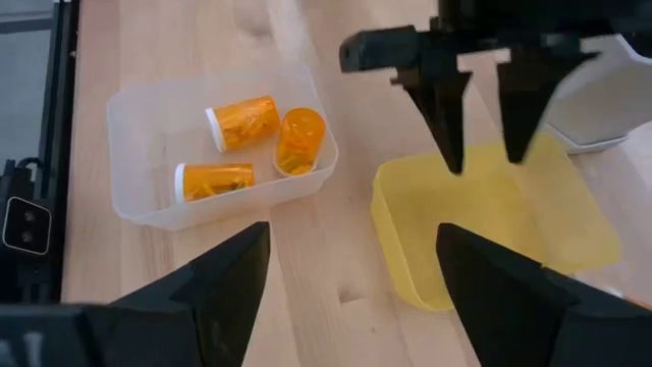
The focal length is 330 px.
1. On which side should I place a label so it stays clear of the yellow bin @ 526,205, left or right?
left
2. Swinging the camera to the left, is the yellow bin @ 526,205 lost from view later or earlier than the middle of the current shot?
earlier
3. Pushing the white cap @ 216,128 from its right side in the image, would it travel toward the edge or the middle of the photo?
the edge
